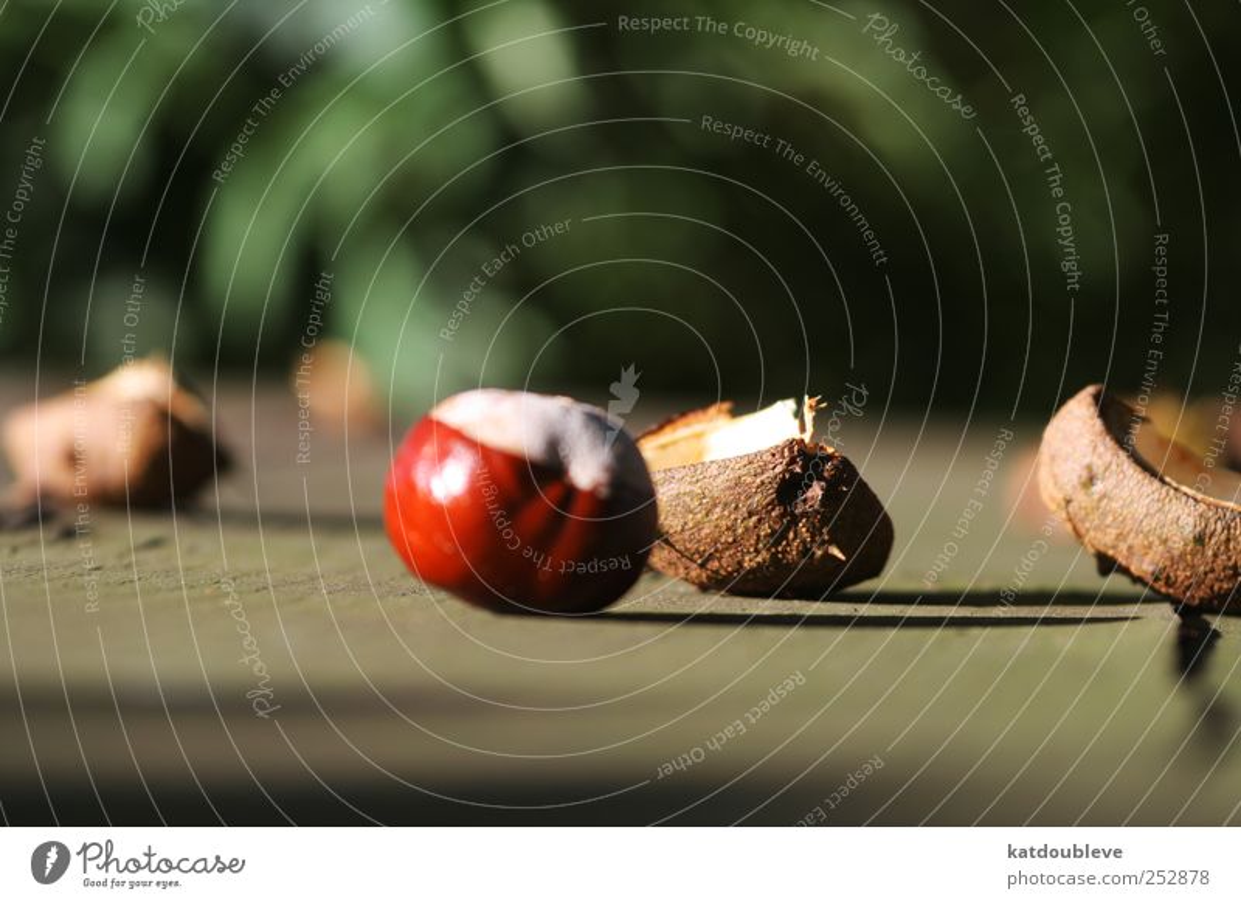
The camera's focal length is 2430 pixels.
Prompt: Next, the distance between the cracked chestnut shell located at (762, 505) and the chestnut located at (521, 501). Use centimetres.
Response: 2.9cm

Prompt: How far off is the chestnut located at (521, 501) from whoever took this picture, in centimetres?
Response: 27.8cm

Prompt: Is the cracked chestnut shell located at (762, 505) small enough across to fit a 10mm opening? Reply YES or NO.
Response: NO

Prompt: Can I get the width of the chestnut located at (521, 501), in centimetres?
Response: 3.1cm

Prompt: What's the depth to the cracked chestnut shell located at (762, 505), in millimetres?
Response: 284mm

